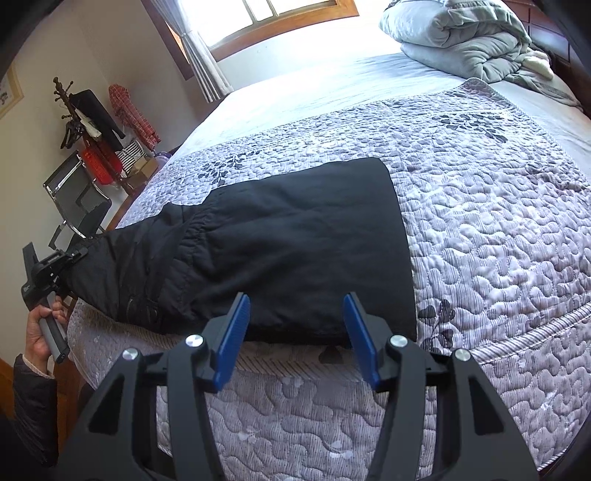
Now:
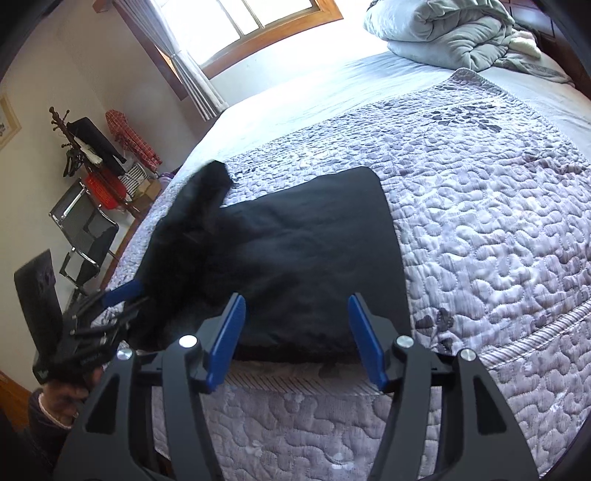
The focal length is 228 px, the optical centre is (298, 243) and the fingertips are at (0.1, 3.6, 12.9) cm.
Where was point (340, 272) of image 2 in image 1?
[352, 255]
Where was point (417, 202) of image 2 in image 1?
[423, 198]
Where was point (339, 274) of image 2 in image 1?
[350, 257]
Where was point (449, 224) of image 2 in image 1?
[454, 221]
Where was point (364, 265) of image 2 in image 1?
[375, 249]
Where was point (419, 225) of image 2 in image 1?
[424, 219]
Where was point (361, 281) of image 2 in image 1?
[371, 267]
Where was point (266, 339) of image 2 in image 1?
[269, 318]
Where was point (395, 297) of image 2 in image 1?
[402, 285]
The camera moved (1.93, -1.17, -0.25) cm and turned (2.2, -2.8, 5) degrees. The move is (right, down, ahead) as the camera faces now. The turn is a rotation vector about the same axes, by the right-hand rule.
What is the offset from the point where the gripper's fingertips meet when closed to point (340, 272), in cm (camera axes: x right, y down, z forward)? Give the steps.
Same point in image 1: (352, 255)
Lens distortion: small
With the camera's turn undone = (352, 255) rotated by (-2.2, 2.8, -5) degrees = (365, 259)
Shift in x = 365 - 340 = 25 px
Pixels from centre = 365 - 298 = 67 px
Depth = (focal length · move right - pixels from centre · move ahead) / shift = (228 · 1.93 - 67 · (-0.25)) / 25 = (440.04 - (-16.75)) / 25 = 456.79 / 25 = 18.3 cm
Right of the camera = (x - centre x) · depth / focal length = (340 - 298) · 18.3 / 228 = 3.4 cm
Down from the camera = (y - centre y) · depth / focal length = (272 - 243) · 18.3 / 228 = 2.3 cm
From the fingertips = (right, down, depth) - fingertips = (3.4, 2.3, 18.3) - (0.1, 3.6, 12.9) = (3.3, -1.3, 5.4) cm
If I closed now, would that point be between the fingertips? no
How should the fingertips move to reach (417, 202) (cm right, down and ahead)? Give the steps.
Same point in image 1: (423, 198)
Lens distortion: too large to triangulate
Depth by eye ≈ 24.9 cm
Right of the camera ≈ 14.7 cm
Down from the camera ≈ -5.0 cm
From the fingertips = (right, down, depth) - fingertips = (14.7, -5.0, 24.9) - (0.1, 3.6, 12.9) = (14.6, -8.6, 12.0) cm
If I closed now, would that point be between the fingertips? no
